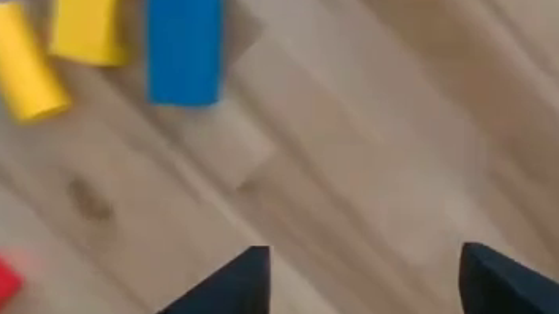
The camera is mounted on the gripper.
To bring the blue block @ (182, 42) to the middle of the view, should the image content be dragged left or right? -> right
Which direction, right or left, would the blue block @ (182, 42) need to go to end up on the other side of the yellow cylinder @ (19, 59) as seen by the camera? -> left
